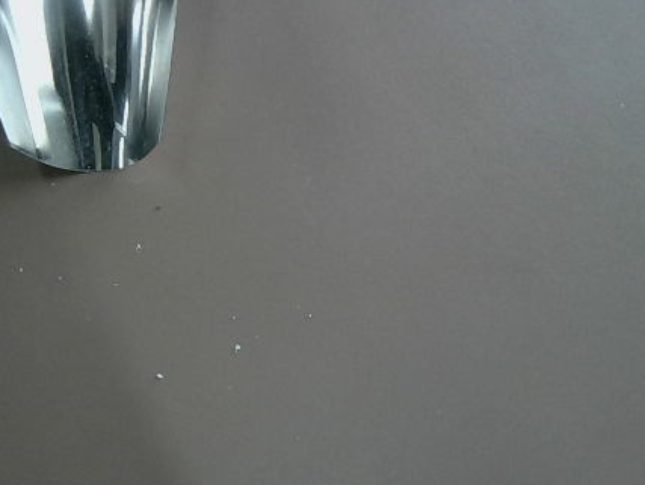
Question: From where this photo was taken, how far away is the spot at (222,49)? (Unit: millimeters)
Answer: 324 mm.

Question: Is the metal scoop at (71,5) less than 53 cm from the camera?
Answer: Yes.

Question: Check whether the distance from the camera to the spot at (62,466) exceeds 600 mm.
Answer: No.

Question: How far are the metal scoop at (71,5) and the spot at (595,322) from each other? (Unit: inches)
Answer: 11.3 in.

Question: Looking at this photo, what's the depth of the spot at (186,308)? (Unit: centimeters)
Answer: 33.3 cm.

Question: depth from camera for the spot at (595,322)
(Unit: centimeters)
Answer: 35.3 cm.

